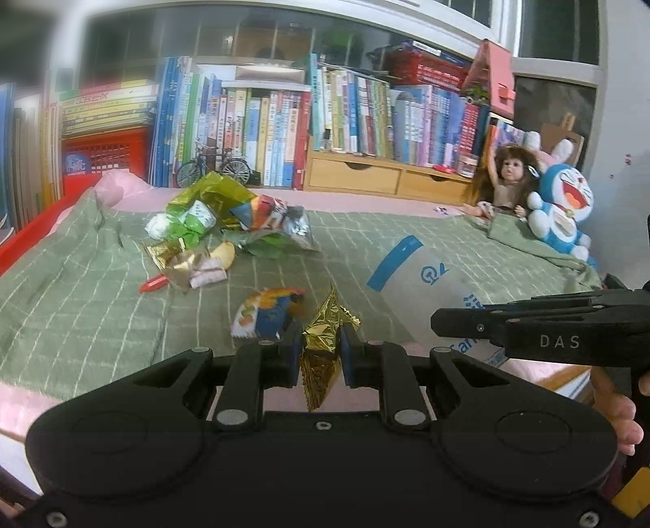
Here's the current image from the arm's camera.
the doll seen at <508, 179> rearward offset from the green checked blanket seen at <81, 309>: 17 inches
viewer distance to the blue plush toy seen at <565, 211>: 21 inches
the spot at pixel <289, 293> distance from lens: 10 inches
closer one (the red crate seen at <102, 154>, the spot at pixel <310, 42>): the red crate seen at <102, 154>
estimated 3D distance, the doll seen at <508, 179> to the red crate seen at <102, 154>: 38 inches
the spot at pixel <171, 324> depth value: 10 inches
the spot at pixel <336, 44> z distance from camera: 31 inches
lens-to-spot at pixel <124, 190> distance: 20 inches
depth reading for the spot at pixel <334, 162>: 27 inches
